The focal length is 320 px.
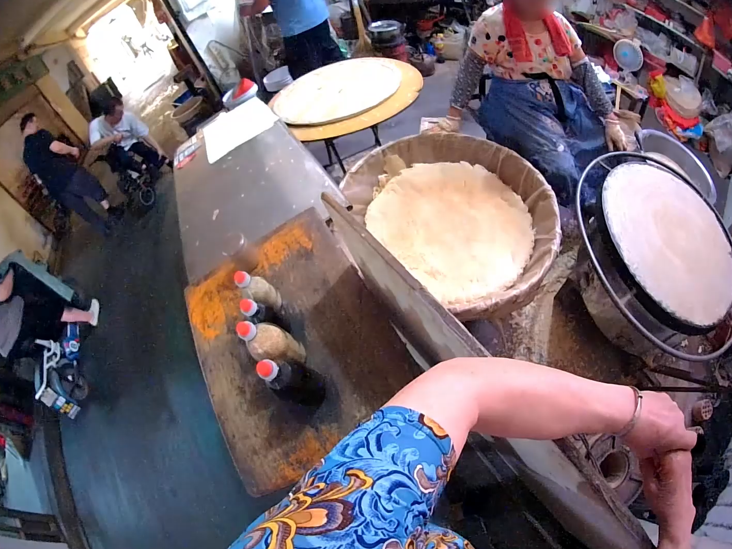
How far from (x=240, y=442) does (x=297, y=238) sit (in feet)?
1.664

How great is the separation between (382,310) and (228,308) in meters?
0.389

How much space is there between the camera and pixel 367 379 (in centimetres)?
57.7

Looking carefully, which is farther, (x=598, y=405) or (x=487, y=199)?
(x=487, y=199)

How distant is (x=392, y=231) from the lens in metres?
1.127

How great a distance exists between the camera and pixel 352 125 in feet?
3.802

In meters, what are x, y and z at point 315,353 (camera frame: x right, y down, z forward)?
(-0.104, 0.159, 0.628)

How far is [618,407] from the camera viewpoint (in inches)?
9.19

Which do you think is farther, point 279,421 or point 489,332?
point 489,332

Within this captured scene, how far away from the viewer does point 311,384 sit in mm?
599

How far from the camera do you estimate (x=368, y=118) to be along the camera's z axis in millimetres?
1148

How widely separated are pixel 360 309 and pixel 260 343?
0.219m

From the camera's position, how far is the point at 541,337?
1.103 m

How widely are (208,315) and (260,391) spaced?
0.257 metres

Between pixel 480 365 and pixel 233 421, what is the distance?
55.2 cm

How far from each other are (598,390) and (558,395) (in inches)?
2.45

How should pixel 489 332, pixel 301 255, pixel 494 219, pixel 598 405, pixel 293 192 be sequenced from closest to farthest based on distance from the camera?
pixel 598 405 < pixel 301 255 < pixel 293 192 < pixel 494 219 < pixel 489 332

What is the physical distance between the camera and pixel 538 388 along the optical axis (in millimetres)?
251

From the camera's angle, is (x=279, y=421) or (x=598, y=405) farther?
(x=279, y=421)

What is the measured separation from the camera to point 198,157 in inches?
48.72

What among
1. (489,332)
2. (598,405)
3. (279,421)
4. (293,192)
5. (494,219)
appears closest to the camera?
(598,405)

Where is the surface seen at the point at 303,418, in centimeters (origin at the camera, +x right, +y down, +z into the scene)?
(-12.3, 28.2, 57.1)

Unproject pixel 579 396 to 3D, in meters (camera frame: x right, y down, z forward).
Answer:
(0.213, 0.119, 0.246)
